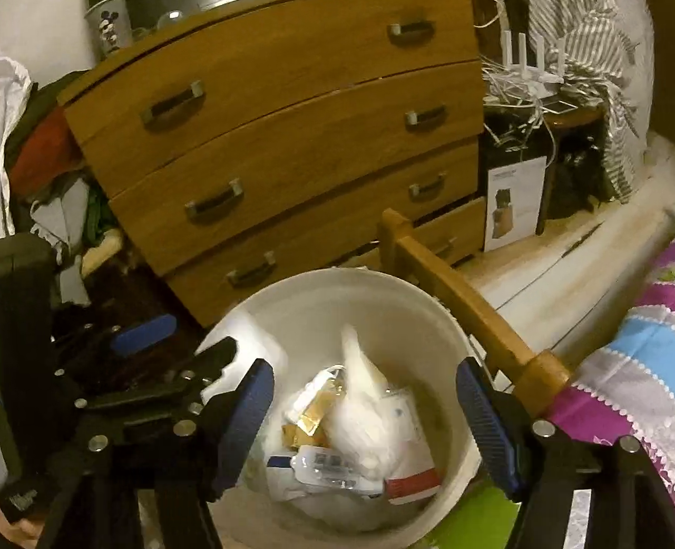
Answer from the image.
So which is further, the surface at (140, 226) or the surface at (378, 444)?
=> the surface at (140, 226)
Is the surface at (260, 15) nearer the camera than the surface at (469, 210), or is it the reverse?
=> the surface at (260, 15)
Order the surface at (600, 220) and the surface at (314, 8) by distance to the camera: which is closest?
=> the surface at (314, 8)
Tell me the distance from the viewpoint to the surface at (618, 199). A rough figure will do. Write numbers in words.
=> ninety-four centimetres
